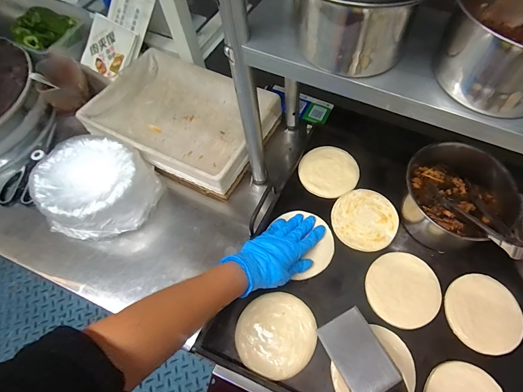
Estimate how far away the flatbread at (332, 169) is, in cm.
64.3
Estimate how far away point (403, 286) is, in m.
0.530
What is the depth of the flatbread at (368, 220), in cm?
59.3
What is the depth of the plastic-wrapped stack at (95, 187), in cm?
57.1
